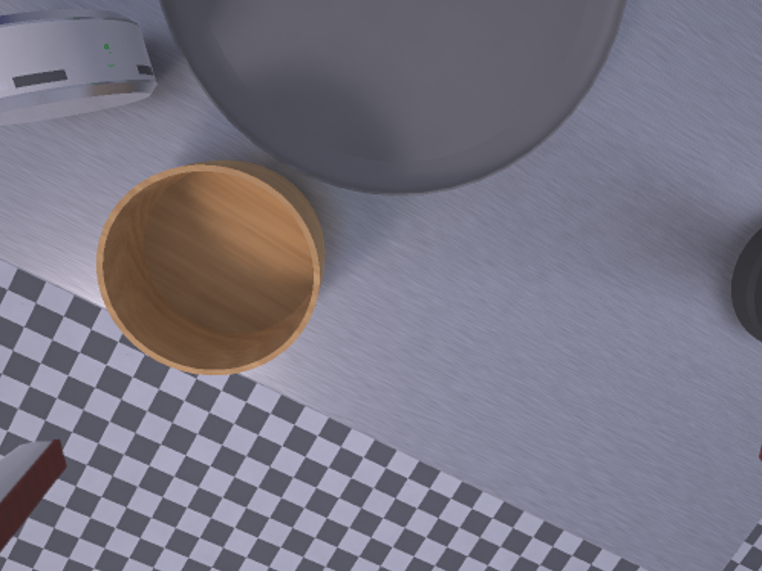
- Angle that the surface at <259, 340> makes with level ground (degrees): 88 degrees
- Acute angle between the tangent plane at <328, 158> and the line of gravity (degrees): 68 degrees
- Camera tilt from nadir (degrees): 15 degrees
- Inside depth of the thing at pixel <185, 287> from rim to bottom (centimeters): 5.2 cm
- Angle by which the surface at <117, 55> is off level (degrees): 62 degrees
